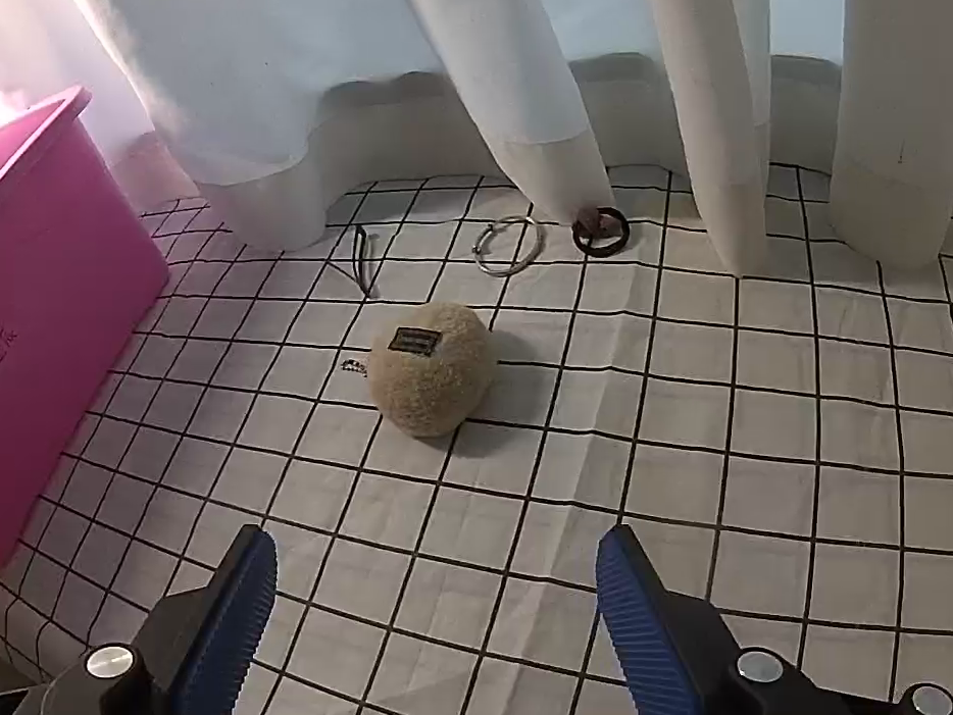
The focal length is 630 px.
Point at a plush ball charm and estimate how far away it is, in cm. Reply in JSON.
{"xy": [434, 380], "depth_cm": 31.3}
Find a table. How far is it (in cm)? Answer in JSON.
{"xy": [842, 475], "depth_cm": 25.4}
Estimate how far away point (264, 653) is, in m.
0.294
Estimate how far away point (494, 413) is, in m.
0.333
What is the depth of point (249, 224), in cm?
46.4
